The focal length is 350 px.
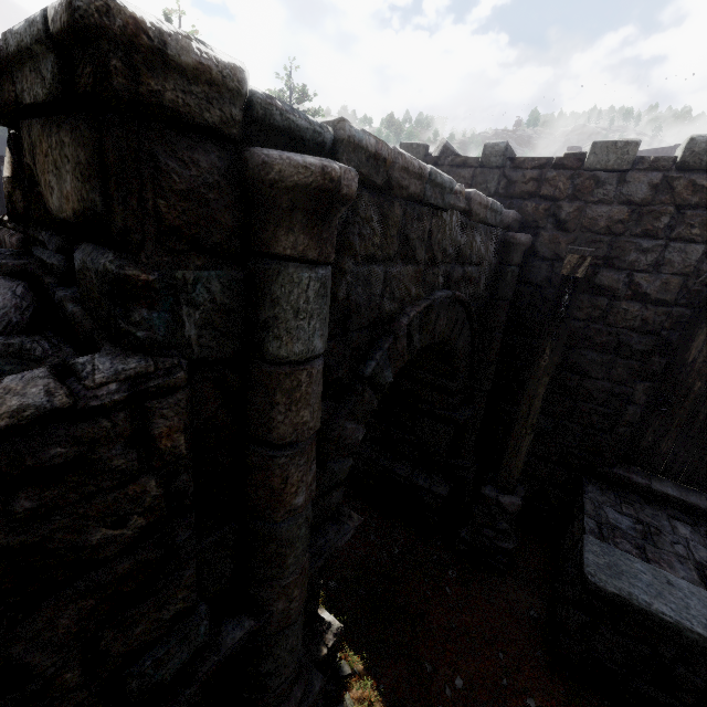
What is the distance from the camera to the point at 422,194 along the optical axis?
9.17 ft

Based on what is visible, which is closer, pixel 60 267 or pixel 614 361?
pixel 60 267

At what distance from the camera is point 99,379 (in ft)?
4.13

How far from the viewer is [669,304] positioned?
15.7 feet

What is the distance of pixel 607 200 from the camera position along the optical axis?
4867 mm

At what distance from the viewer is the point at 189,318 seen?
5.05 ft

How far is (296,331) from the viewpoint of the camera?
1782 mm

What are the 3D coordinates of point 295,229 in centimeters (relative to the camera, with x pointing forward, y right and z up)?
(162, -27, 57)

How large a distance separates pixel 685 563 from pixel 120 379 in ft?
20.6

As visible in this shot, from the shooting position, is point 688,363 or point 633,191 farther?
point 688,363

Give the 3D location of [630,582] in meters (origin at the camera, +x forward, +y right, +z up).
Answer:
(3.89, 3.05, -2.53)

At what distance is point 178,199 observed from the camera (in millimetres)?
1363

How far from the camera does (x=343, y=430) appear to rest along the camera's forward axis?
2.86 meters

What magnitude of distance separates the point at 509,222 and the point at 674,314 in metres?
2.51

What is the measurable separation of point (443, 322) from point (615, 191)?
323cm

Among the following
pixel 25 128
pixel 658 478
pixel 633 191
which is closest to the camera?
pixel 25 128

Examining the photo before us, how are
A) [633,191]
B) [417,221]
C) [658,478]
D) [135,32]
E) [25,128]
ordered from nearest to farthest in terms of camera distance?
[135,32] < [25,128] < [417,221] < [633,191] < [658,478]

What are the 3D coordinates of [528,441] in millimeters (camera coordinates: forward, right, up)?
(5012, 2482, -1245)

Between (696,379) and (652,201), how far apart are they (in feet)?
8.60

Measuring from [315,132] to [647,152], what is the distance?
158 feet

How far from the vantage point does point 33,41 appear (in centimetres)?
119

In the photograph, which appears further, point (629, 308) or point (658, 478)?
point (658, 478)

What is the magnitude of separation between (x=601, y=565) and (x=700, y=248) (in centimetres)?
411
